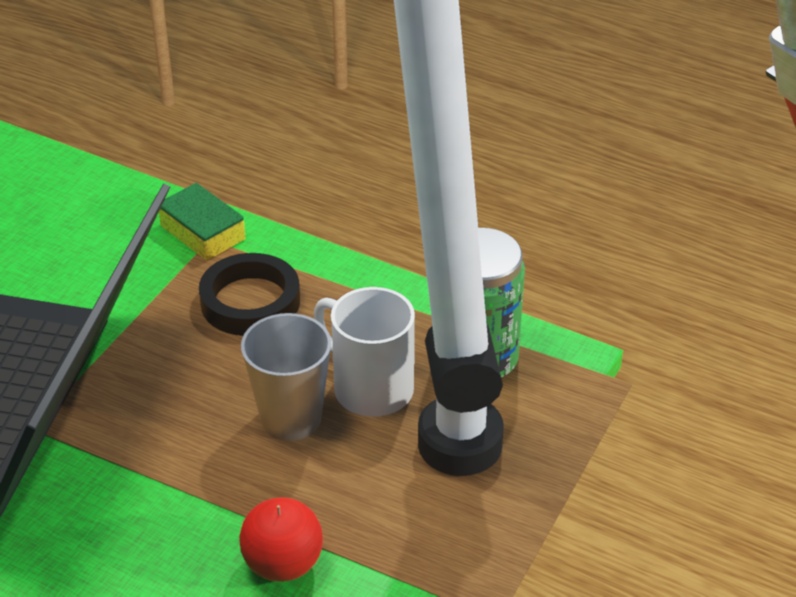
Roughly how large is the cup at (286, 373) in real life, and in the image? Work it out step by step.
Physical size: about 12.1 cm
Edge pixels: (286, 313), (286, 439)
Size in pixels = 439 - 313 = 126 px
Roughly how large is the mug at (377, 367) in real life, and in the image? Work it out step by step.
Physical size: about 12.5 cm
Edge pixels: (356, 289), (390, 413)
Size in pixels = sqrt((390 - 356)^2 + (413 - 289)^2) = 129 px
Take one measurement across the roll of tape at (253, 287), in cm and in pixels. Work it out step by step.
Physical size: about 10.8 cm
Edge pixels: (201, 310), (294, 271)
Size in pixels = sqrt((294 - 201)^2 + (310 - 271)^2) = 101 px
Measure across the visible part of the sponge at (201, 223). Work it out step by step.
Physical size: about 6.3 cm
Edge pixels: (186, 244), (220, 199)
Size in pixels = sqrt((220 - 186)^2 + (244 - 199)^2) = 56 px
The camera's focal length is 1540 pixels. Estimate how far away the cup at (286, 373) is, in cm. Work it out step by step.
Depth = focal length * physical size / size in pixels = 1540 * 12.1 / 126 = 147.9 cm
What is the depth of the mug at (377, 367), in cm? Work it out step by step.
Depth = focal length * physical size / size in pixels = 1540 * 12.5 / 129 = 149.2 cm
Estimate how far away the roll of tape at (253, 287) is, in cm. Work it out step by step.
Depth = focal length * physical size / size in pixels = 1540 * 10.8 / 101 = 164.7 cm
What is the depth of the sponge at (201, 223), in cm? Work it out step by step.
Depth = focal length * physical size / size in pixels = 1540 * 6.3 / 56 = 173.2 cm
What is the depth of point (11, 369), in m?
1.532
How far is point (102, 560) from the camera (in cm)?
136.8
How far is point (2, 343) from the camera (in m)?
1.558
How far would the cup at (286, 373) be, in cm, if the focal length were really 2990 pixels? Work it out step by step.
Depth = focal length * physical size / size in pixels = 2990 * 12.1 / 126 = 287.1 cm
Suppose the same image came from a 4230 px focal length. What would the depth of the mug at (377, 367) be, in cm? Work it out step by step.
Depth = focal length * physical size / size in pixels = 4230 * 12.5 / 129 = 409.9 cm
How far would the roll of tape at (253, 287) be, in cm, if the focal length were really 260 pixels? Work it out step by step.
Depth = focal length * physical size / size in pixels = 260 * 10.8 / 101 = 27.8 cm
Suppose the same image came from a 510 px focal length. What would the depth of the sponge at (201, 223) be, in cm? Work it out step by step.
Depth = focal length * physical size / size in pixels = 510 * 6.3 / 56 = 57.4 cm
